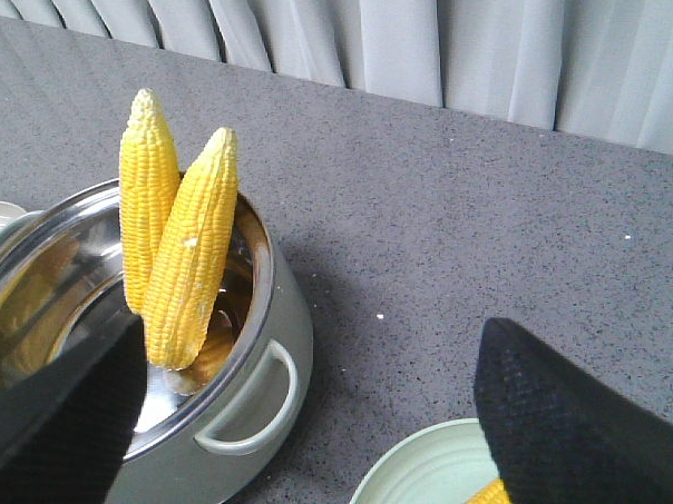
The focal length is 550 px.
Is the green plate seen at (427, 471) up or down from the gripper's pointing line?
down
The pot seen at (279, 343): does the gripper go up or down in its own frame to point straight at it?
down
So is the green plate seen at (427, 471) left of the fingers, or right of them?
right
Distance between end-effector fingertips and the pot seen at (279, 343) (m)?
0.238 m
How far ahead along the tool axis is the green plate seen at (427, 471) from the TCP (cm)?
18.9 cm
